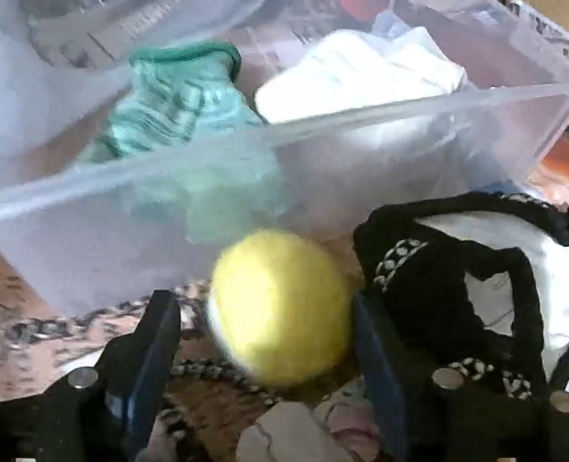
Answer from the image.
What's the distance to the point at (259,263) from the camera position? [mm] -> 112
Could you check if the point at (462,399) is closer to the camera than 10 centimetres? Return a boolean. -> True
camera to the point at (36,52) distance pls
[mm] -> 182
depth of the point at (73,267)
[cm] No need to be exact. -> 11
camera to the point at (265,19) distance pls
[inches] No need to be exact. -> 10
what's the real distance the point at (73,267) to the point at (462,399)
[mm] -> 104
